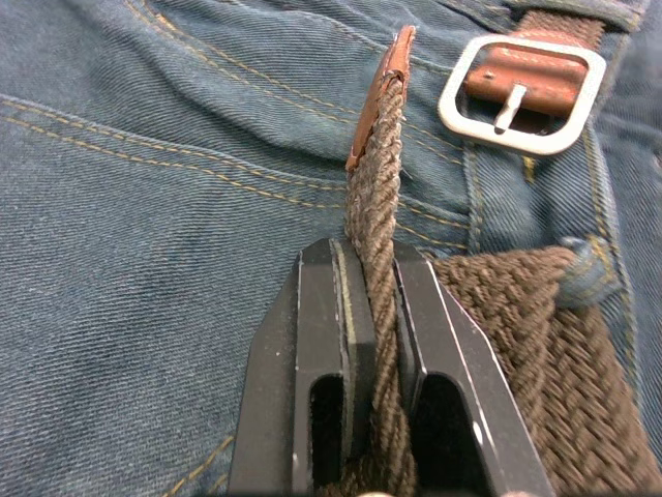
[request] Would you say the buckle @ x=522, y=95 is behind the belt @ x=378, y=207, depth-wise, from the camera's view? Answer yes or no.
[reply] Yes.
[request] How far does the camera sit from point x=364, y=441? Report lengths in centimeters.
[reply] It's about 6.5 centimeters away.
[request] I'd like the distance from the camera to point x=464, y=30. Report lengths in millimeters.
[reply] Point x=464, y=30 sits about 155 millimeters away.
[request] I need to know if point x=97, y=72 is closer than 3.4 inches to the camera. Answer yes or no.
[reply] No.
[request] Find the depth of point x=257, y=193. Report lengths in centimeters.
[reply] Its depth is about 10.8 centimeters.
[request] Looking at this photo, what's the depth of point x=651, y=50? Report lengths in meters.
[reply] I'd say 0.142 meters.
